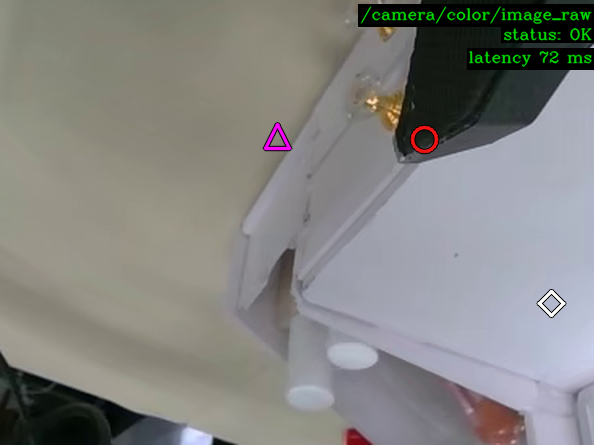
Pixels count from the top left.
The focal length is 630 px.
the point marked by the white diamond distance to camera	239 mm.
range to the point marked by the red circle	90 mm.
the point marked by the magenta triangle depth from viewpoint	347 mm.
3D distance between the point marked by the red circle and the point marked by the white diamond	171 mm.
